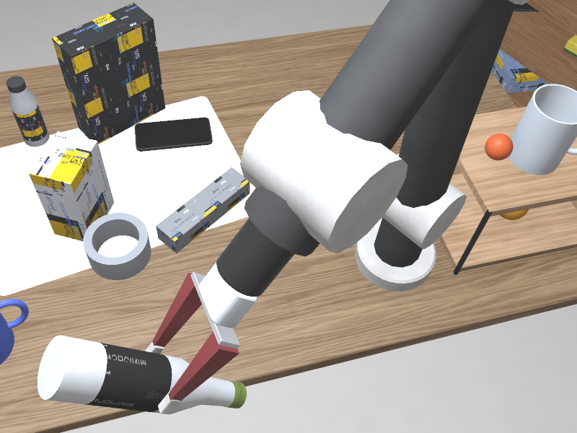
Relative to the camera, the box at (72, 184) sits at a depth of 92.8 cm.
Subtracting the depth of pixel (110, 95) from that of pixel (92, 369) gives -55.2 cm.
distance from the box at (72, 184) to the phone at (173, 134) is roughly 31.5 cm
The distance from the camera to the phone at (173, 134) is 120.5 cm.
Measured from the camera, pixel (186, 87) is 129.8 cm away.
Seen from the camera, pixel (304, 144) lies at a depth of 51.9 cm.
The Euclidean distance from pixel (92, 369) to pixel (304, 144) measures 29.0 cm.
